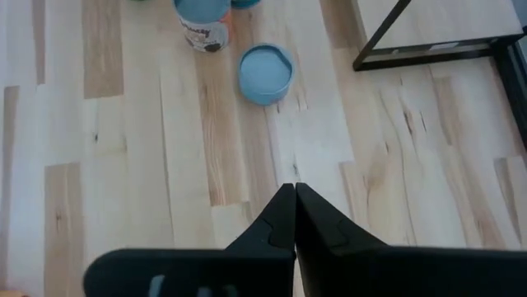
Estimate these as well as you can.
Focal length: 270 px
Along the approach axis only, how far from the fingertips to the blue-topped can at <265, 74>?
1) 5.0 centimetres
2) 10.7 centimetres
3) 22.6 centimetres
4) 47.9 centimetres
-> 3) 22.6 centimetres
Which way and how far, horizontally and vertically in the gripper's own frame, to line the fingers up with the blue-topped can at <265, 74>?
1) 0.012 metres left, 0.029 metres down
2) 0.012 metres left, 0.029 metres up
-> 2) 0.012 metres left, 0.029 metres up
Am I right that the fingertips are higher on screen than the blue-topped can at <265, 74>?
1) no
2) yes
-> 1) no
